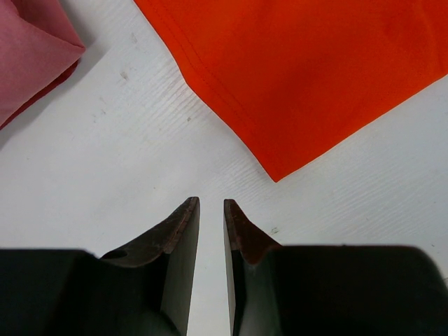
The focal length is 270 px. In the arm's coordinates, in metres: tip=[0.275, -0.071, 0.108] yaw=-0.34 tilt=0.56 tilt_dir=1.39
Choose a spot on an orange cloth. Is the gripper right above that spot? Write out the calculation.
Orange cloth: at (296, 73)
Going straight down, the gripper lands at: (226, 156)
Error right in the image ≈ 0.053 m
Error up in the image ≈ 0.067 m
Image right, in the arm's axes = (cos(yaw), sin(yaw)) = (cos(-0.34), sin(-0.34)) = (0.943, -0.333)
Image up, in the arm's axes = (-sin(yaw), cos(yaw)) = (0.333, 0.943)
Move = error right × image right + error up × image up = 0.053 × (0.943, -0.333) + 0.067 × (0.333, 0.943) = (0.072, 0.046) m
Goal = tip + move = (0.275, -0.071) + (0.072, 0.046) = (0.347, -0.025) m
Length of the move = √(0.072² + 0.046²) = 0.085 m
Lined up (within 0.02 m)? 0.085 ≥ 0.02, so no
